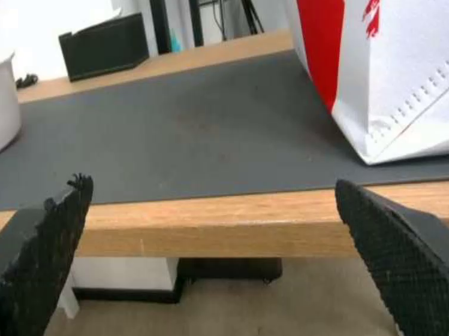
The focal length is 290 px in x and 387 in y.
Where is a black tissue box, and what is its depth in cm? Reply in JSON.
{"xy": [111, 46], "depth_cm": 75.8}
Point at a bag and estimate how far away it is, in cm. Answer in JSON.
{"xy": [385, 38], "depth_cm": 19.9}
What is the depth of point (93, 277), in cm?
134.0
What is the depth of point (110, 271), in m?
1.306
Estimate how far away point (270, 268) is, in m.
1.192
